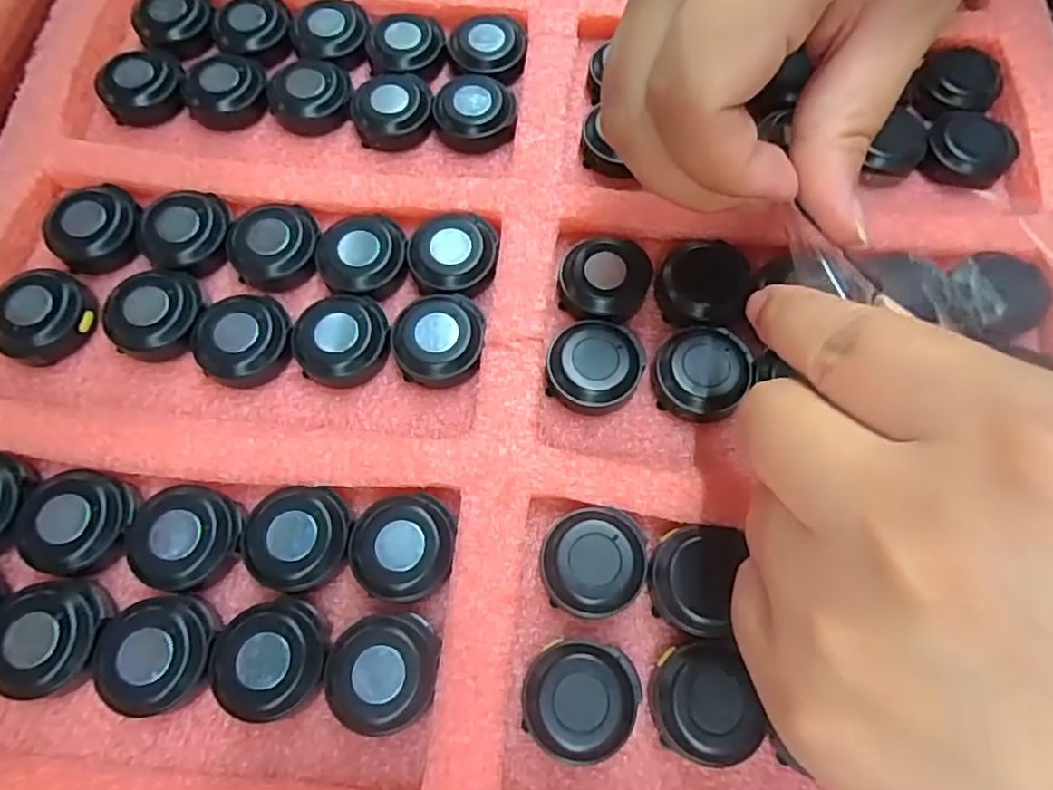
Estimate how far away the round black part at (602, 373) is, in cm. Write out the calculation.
Endpoints: (545, 366), (645, 366)
Actual size ≈ 3.2 cm
Size in the image = 645 - 545 = 100 px
Focal length ≈ 640 px
Distance from the camera = focal length × actual size / size in the image = 640 × 3.2 / 100 = 20.5 cm
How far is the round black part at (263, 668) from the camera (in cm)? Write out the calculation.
Endpoints: (270, 601), (269, 721)
Actual size ≈ 3.2 cm
Size in the image = √((270 - 269)² + (721 - 601)²) = 120 px
Distance from the camera = focal length × actual size / size in the image = 640 × 3.2 / 120 = 17.1 cm
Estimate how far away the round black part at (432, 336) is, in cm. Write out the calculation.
Endpoints: (391, 341), (483, 341)
Actual size ≈ 3.0 cm
Size in the image = 483 - 391 = 92 px
Distance from the camera = focal length × actual size / size in the image = 640 × 3.0 / 92 = 20.9 cm
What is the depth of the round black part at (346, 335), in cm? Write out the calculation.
Endpoints: (291, 341), (389, 341)
Actual size ≈ 3.2 cm
Size in the image = 389 - 291 = 98 px
Distance from the camera = focal length × actual size / size in the image = 640 × 3.2 / 98 = 20.9 cm
